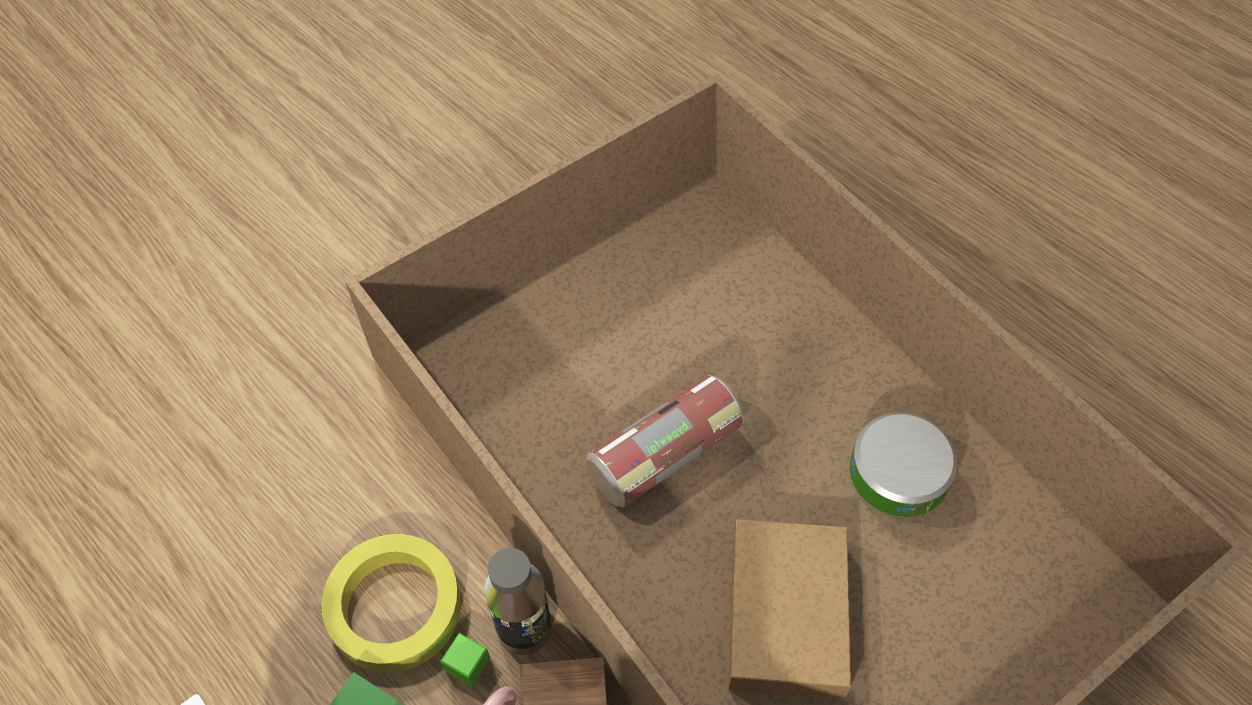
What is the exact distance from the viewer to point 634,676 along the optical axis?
799 mm

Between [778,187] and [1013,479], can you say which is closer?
[1013,479]

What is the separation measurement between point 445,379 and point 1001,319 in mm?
518

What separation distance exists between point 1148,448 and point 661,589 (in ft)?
1.46

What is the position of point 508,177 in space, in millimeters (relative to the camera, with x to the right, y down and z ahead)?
(-120, -179, 1164)

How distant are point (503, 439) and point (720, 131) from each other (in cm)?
37.0

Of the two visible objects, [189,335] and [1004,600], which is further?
[189,335]

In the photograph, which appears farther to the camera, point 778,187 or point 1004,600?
point 778,187

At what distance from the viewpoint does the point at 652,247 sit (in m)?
1.11

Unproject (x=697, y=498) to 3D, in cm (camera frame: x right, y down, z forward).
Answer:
(6.0, 12.4, 96.4)

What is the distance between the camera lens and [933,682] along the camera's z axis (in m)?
0.88

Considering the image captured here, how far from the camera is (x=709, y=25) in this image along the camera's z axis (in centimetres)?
128.3

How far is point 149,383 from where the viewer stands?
3.396ft

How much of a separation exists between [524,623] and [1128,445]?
0.47 metres

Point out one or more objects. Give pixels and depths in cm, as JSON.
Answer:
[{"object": "can", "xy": [902, 464], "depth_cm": 94.0}, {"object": "box", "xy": [790, 609], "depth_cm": 87.8}]

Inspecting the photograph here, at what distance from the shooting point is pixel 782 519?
953 mm

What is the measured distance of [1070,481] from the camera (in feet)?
3.06

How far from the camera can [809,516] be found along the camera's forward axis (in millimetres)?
954
